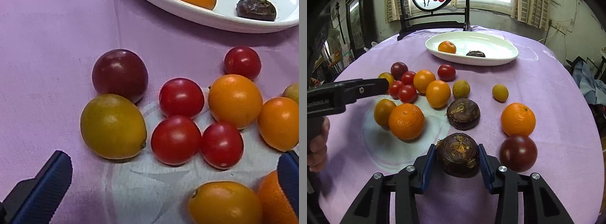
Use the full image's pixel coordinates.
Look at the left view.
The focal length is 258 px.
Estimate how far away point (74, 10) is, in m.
0.237
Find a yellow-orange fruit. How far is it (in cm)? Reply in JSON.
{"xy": [225, 213], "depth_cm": 11.7}
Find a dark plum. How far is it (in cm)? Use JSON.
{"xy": [120, 76], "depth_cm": 16.2}
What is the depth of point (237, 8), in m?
0.258
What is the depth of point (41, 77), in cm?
18.3
